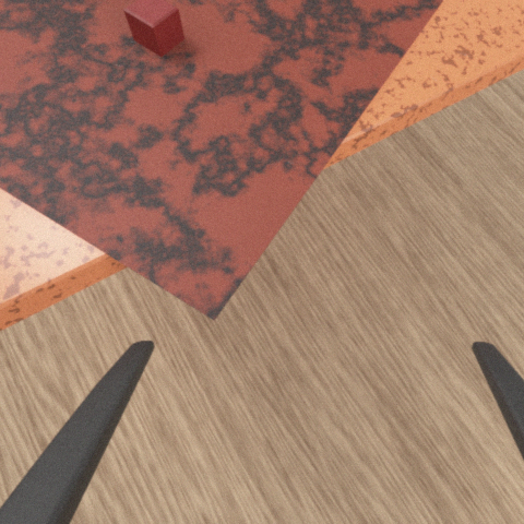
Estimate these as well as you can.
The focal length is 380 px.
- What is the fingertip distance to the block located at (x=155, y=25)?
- Close to 0.284 m.
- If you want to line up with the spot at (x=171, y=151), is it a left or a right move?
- Hmm, left.
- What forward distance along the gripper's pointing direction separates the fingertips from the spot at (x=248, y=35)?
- About 0.292 m along the axis.
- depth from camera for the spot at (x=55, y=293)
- About 0.244 m from the camera.
